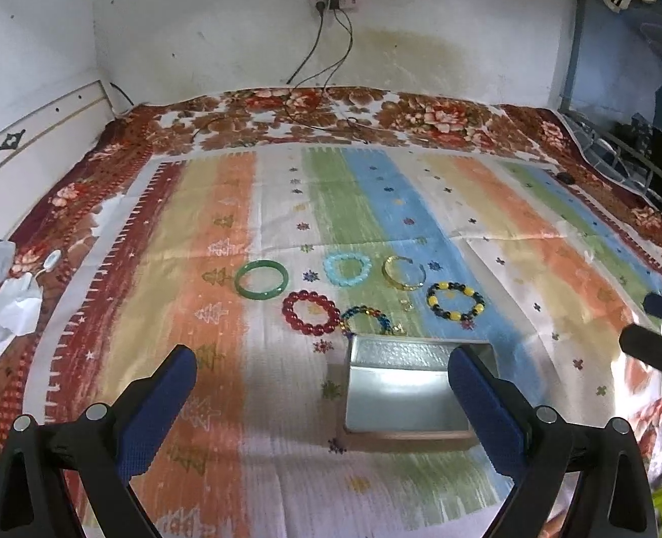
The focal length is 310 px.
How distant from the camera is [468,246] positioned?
0.50m

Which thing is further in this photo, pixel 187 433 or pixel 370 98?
pixel 370 98

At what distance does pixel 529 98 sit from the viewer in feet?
3.65

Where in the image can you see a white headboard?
(8, 152)

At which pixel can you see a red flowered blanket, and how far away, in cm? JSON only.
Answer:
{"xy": [438, 114], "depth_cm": 99.7}

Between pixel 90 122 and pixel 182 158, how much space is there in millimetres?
545

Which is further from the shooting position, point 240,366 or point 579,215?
point 579,215

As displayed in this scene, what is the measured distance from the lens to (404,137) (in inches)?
35.88

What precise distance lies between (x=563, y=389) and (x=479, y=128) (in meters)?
1.03

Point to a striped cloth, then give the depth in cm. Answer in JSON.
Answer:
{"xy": [417, 192], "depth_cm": 63.3}

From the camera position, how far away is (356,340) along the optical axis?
27.4cm

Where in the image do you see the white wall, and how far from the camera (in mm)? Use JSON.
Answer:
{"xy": [215, 5], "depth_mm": 790}

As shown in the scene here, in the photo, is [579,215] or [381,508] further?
[579,215]

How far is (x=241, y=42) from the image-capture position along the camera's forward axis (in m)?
0.92

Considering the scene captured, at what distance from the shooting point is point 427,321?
0.39 metres

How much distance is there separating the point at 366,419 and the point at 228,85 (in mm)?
1233

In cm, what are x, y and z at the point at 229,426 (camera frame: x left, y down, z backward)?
(9.5, 15.0, -25.5)

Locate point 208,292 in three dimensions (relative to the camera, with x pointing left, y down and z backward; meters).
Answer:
(0.164, 0.032, -0.391)

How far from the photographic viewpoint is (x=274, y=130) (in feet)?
2.90

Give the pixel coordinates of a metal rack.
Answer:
(635, 152)

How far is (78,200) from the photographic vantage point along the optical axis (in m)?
0.56

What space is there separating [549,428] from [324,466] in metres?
0.23
